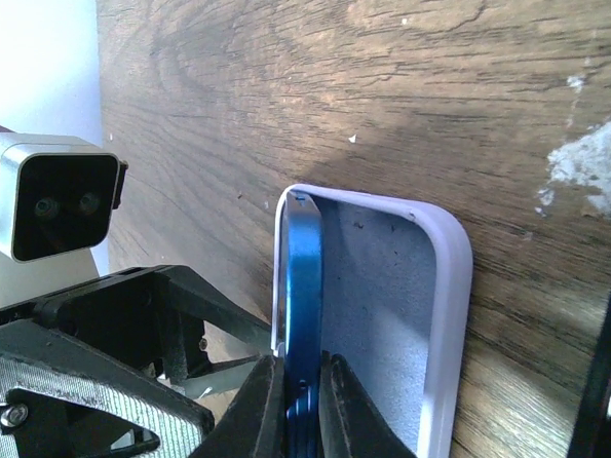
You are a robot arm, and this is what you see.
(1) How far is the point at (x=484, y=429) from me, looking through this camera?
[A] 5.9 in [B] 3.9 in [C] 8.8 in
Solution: B
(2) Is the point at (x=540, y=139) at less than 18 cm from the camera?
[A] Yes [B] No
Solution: A
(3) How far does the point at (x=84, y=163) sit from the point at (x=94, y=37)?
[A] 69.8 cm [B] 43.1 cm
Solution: B
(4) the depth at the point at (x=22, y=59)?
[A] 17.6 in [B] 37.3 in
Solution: A
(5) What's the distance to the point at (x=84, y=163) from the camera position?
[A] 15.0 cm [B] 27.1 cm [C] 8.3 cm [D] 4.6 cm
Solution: A
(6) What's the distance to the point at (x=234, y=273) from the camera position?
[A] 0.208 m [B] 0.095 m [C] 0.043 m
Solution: A
